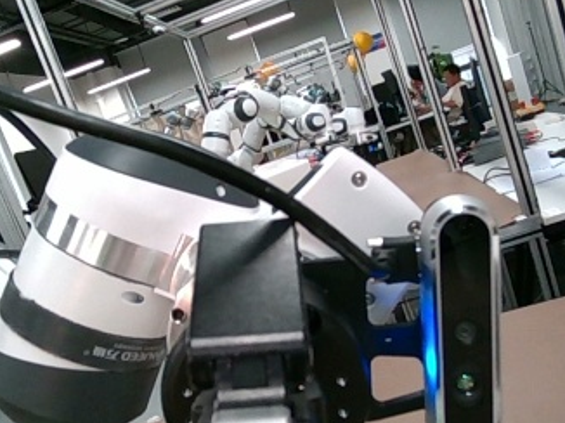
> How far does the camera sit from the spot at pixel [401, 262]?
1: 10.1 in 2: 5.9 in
1
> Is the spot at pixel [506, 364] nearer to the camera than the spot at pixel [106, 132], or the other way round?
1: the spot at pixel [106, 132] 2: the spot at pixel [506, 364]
1
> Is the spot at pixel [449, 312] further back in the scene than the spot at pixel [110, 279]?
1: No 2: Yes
1
